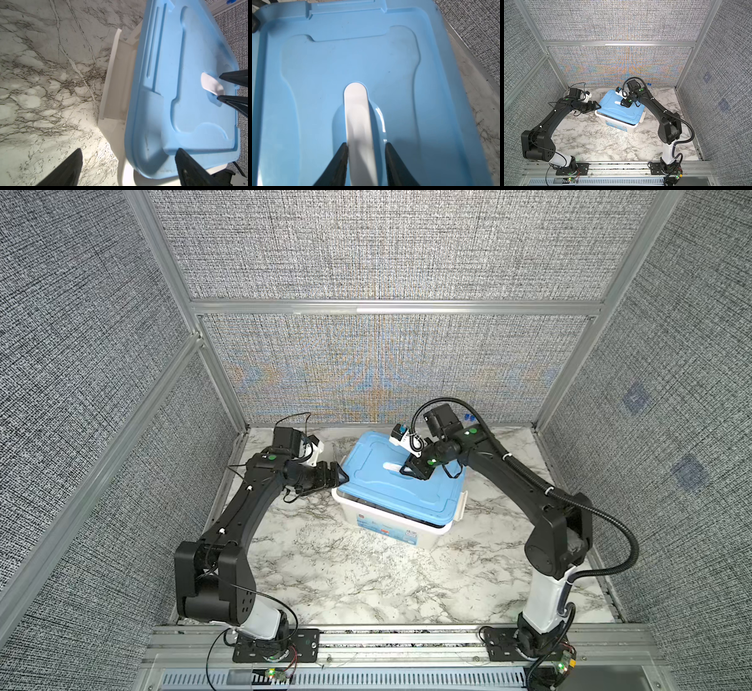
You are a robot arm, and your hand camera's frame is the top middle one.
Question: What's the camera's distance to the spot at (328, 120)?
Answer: I'd say 4.0 in.

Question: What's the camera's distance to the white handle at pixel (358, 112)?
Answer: I'd say 4.0 in.

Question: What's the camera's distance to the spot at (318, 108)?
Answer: I'd say 4.1 in.

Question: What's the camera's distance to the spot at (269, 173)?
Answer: I'd say 3.5 in.

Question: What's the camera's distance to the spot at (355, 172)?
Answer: I'd say 3.5 in.

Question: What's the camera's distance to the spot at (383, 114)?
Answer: I'd say 4.3 in.

